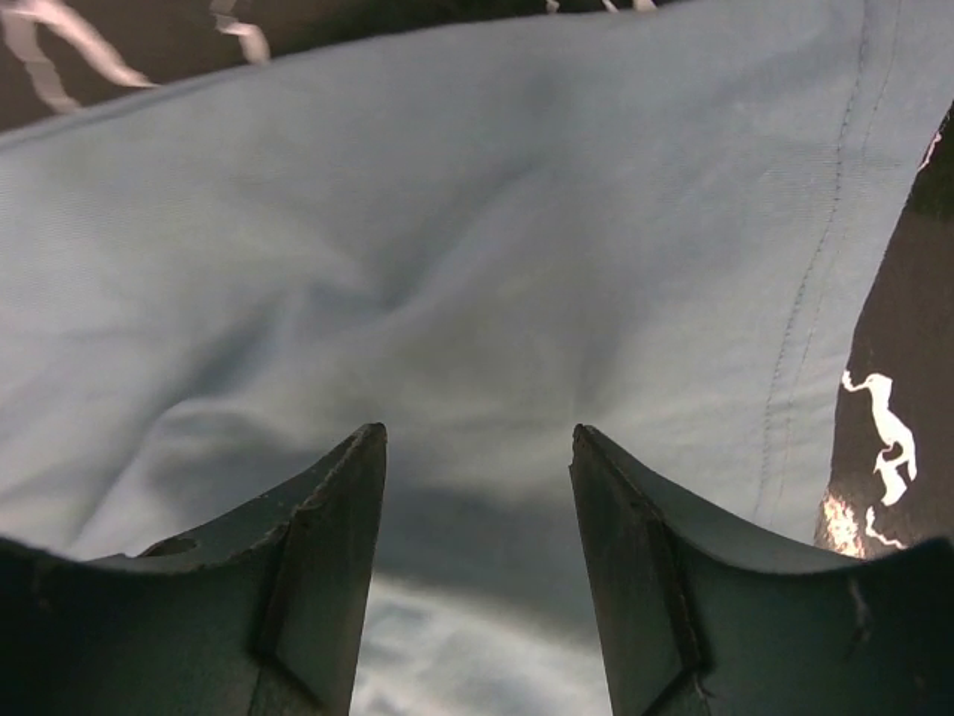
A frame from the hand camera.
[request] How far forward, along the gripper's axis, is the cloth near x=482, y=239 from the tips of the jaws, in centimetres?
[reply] 4.5 centimetres
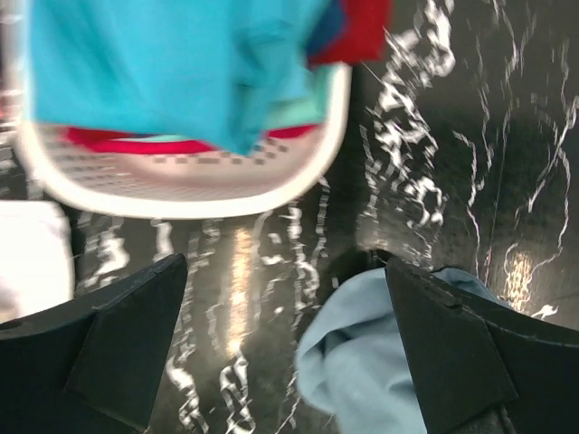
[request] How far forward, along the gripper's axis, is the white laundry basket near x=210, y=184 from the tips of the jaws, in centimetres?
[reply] 15.9 centimetres
